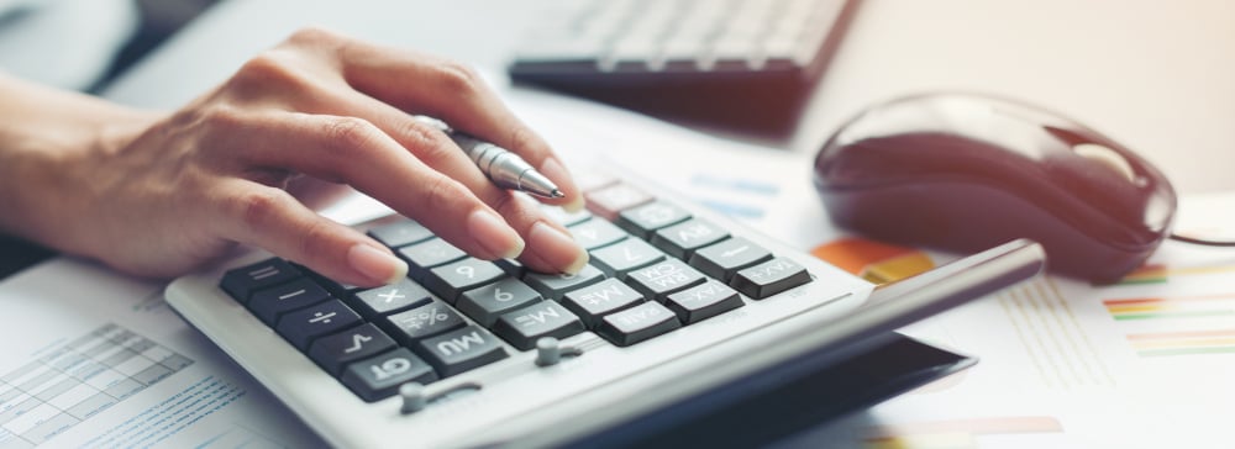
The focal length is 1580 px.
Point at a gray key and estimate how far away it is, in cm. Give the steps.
Location: (537, 325)
Edges: (493, 331), (581, 320)
Apparent size = sqrt((581 - 493)**2 + (331 - 320)**2) = 89 px
Actual size ~ 2.0 cm
Distance from the camera = focal length * actual size / apparent size = 1580 * 2.0 / 89 = 35.5 cm
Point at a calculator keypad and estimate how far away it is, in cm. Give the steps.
Location: (511, 296)
Edges: (225, 291), (793, 262)
Apparent size = sqrt((793 - 225)**2 + (291 - 262)**2) = 569 px
Actual size ~ 13.7 cm
Distance from the camera = focal length * actual size / apparent size = 1580 * 13.7 / 569 = 38.0 cm
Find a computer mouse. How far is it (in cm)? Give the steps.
Location: (994, 181)
Edges: (819, 152), (1175, 211)
Apparent size = sqrt((1175 - 819)**2 + (211 - 152)**2) = 361 px
Actual size ~ 10.1 cm
Distance from the camera = focal length * actual size / apparent size = 1580 * 10.1 / 361 = 44.2 cm
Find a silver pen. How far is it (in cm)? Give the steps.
Location: (499, 163)
Edges: (415, 116), (558, 197)
Apparent size = sqrt((558 - 415)**2 + (197 - 116)**2) = 164 px
Actual size ~ 4.4 cm
Distance from the camera = focal length * actual size / apparent size = 1580 * 4.4 / 164 = 42.4 cm
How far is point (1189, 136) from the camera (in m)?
0.515
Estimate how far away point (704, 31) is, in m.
0.579
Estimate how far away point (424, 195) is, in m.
0.397
